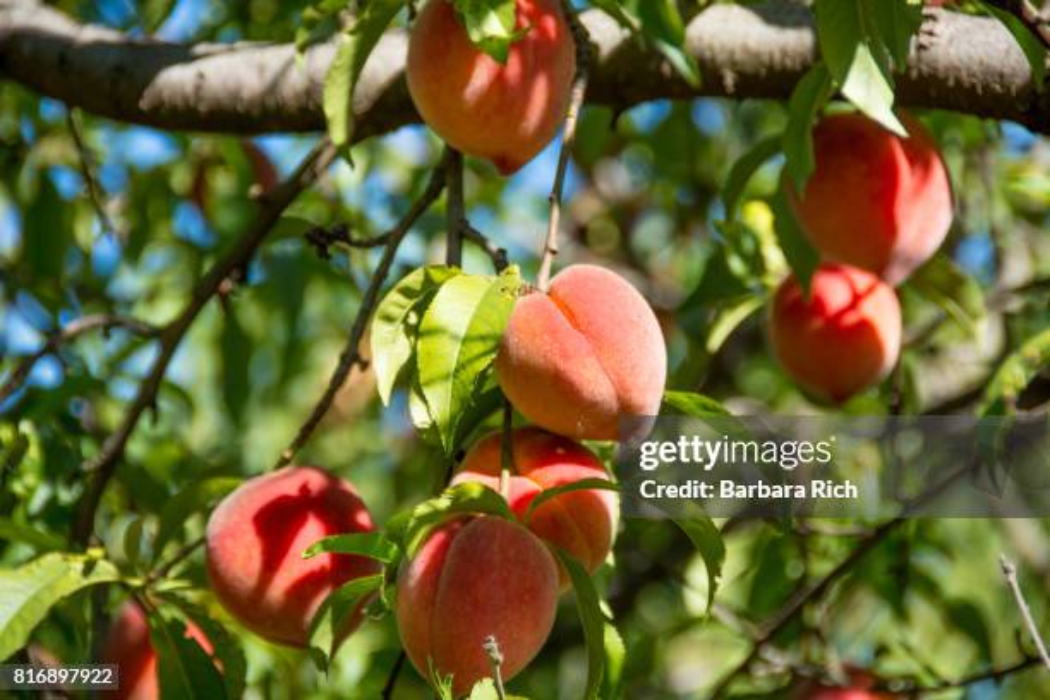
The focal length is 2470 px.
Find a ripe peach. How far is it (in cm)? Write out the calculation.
Pixel: (278, 548)
Opposite edges: (246, 627), (323, 470)
Size in pixels = √((323 − 246)² + (627 − 470)²) = 175 px
Real size ≈ 7.0 cm
Depth = focal length × real size / size in pixels = 2470 × 7.0 / 175 = 98.8 cm
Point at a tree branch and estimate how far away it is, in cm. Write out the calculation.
Pixel: (181, 328)
Opposite edges: (71, 537), (325, 139)
Size in pixels = √((325 − 71)² + (537 − 139)²) = 472 px
Real size ≈ 21.7 cm
Depth = focal length × real size / size in pixels = 2470 × 21.7 / 472 = 113.6 cm
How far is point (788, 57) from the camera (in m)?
1.124
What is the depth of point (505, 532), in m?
0.892
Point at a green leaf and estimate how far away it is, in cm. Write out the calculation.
Pixel: (460, 343)
Opposite edges: (441, 445), (484, 278)
Size in pixels = √((484 − 441)² + (445 − 278)²) = 172 px
Real size ≈ 6.2 cm
Depth = focal length × real size / size in pixels = 2470 × 6.2 / 172 = 89.0 cm
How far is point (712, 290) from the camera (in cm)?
131.4
